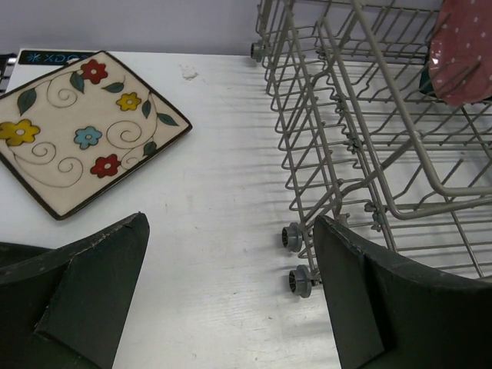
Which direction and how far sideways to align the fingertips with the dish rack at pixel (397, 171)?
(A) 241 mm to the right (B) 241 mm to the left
A

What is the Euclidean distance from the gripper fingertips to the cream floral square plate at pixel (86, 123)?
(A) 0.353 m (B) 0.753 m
A

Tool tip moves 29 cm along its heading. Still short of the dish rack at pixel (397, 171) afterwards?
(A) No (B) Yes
A

